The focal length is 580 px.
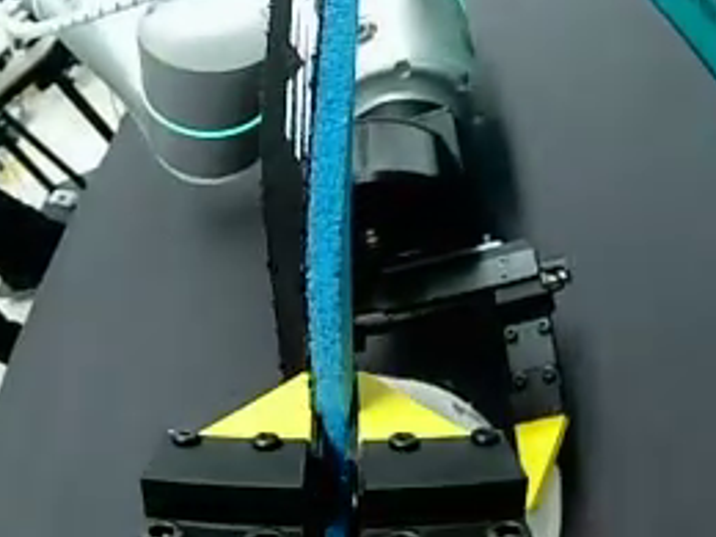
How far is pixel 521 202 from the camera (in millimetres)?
352

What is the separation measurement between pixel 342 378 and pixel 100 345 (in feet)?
1.384

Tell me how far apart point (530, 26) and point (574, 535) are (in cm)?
40.4

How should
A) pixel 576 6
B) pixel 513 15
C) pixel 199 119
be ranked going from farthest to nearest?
pixel 513 15 → pixel 576 6 → pixel 199 119

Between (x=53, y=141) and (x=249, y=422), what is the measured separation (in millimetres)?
3804

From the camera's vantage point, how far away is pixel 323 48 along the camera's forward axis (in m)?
0.087

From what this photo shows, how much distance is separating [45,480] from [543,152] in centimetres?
44.3

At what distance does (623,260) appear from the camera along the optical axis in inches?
11.60

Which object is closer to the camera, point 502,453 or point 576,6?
point 502,453

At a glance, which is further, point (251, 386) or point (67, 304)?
point (67, 304)

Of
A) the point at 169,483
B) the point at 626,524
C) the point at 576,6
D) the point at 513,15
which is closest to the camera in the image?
the point at 169,483

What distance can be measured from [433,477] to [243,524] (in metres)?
0.029

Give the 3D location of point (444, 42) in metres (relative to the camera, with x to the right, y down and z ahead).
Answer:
(0.046, -0.116, 0.281)

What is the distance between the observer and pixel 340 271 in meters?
0.097

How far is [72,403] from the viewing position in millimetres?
431

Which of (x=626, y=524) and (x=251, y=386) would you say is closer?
(x=626, y=524)

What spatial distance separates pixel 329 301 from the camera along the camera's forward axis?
0.322ft

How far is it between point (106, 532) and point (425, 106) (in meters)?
0.333

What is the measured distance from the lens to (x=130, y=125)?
0.744 m

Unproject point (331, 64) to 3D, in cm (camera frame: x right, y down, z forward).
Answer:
(-0.4, -3.2, 8.7)

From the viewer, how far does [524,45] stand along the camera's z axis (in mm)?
445

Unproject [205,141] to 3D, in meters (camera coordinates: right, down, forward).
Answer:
(-0.104, -0.084, 0.376)

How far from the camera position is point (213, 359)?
0.392 meters
